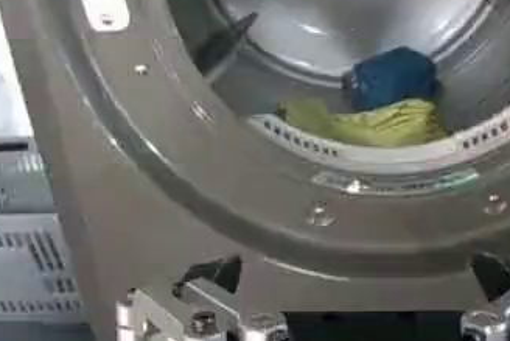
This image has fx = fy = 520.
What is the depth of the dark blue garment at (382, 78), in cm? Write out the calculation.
True size ≈ 2.0 cm
Edges: (344, 85), (436, 70)
Size in the image = sqrt((436 - 344)^2 + (85 - 70)^2) = 93 px
Distance from the camera = focal length * true size / size in the image = 520 * 2.0 / 93 = 11.2 cm
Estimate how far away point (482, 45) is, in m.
0.107
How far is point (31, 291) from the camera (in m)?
0.086
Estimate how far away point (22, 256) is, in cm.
8.2
